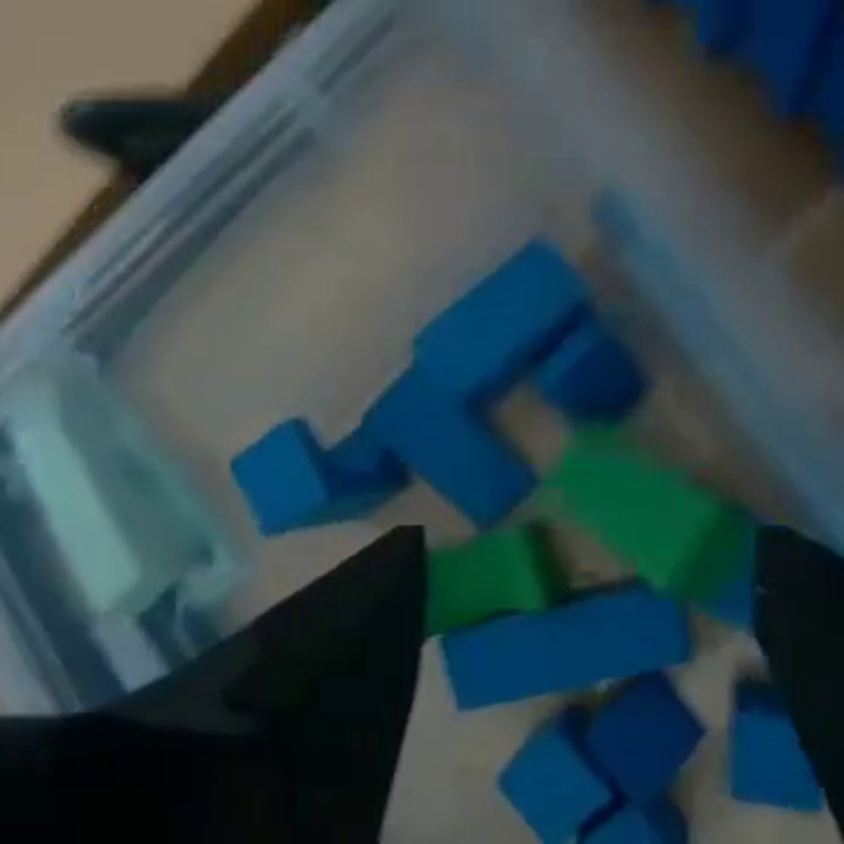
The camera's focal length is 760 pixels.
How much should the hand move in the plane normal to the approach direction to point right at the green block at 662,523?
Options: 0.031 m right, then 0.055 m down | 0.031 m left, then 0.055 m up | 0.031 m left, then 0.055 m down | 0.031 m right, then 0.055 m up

0.031 m right, then 0.055 m down

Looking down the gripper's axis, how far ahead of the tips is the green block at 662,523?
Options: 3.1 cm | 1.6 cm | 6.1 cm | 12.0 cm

12.0 cm

